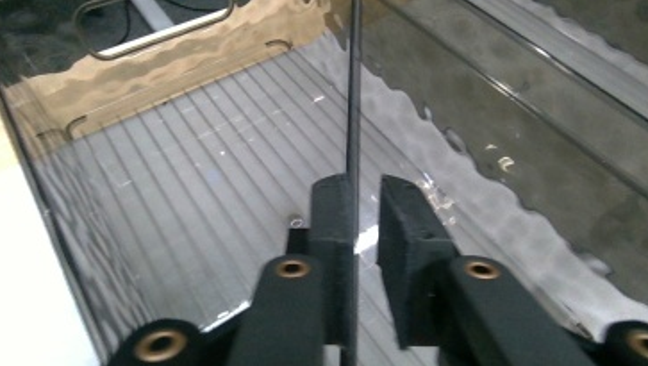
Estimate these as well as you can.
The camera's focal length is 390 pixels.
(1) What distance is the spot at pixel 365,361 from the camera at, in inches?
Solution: roughly 6.4 in
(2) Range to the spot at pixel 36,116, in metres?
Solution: roughly 0.166 m
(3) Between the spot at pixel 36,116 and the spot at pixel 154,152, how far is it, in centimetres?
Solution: roughly 5.9 cm
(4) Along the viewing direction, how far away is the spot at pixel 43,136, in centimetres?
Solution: roughly 16.1 cm
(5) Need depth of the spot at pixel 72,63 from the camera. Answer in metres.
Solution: roughly 0.203 m
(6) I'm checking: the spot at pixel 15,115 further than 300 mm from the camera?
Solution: no
